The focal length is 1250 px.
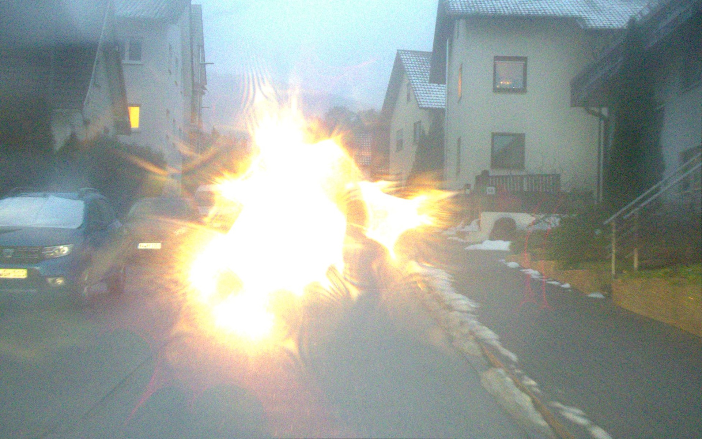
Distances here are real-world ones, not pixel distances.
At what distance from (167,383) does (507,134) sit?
120 feet

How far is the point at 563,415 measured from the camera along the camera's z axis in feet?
27.7

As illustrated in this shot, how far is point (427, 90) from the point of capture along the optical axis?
7480cm

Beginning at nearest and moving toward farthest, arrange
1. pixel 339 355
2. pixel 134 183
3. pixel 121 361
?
pixel 121 361 → pixel 339 355 → pixel 134 183

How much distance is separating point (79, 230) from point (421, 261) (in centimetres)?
1153

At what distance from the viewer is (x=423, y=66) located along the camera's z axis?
253ft

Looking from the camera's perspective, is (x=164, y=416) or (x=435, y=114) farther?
(x=435, y=114)

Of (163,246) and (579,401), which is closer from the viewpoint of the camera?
(579,401)

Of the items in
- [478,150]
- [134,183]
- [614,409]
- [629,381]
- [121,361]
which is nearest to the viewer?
[614,409]

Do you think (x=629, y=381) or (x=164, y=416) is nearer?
(x=164, y=416)

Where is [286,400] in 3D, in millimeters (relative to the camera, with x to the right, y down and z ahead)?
(-470, 1388, 9434)

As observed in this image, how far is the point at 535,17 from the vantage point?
45.5 meters

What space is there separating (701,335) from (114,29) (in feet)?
118

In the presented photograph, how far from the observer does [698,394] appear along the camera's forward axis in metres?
9.14

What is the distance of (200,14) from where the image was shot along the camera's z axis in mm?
61025

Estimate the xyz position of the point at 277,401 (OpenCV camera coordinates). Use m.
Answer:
(-0.53, 1.38, 9.35)

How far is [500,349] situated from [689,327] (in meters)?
2.42

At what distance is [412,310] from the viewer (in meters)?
16.9

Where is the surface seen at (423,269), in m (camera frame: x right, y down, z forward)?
(1.43, 1.04, 24.09)

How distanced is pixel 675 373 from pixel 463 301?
21.8 feet

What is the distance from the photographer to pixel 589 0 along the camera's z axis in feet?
155

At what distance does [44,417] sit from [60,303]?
7.56 metres

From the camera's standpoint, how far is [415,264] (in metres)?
26.2
